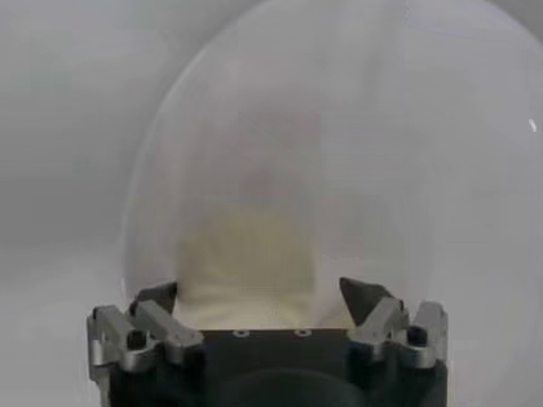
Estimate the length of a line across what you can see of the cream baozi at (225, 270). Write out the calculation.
Actual size ≈ 8.3 cm
Edge pixels: (176, 270), (314, 270)
Size in pixels = 314 - 176 = 138 px
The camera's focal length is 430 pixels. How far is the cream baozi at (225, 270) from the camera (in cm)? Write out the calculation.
Depth = focal length × actual size / size in pixels = 430 × 8.3 / 138 = 25.9 cm
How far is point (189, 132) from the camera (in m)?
0.23
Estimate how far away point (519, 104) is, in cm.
26.5
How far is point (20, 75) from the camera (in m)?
0.23
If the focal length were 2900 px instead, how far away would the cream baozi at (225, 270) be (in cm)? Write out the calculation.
Depth = focal length × actual size / size in pixels = 2900 × 8.3 / 138 = 174.4 cm
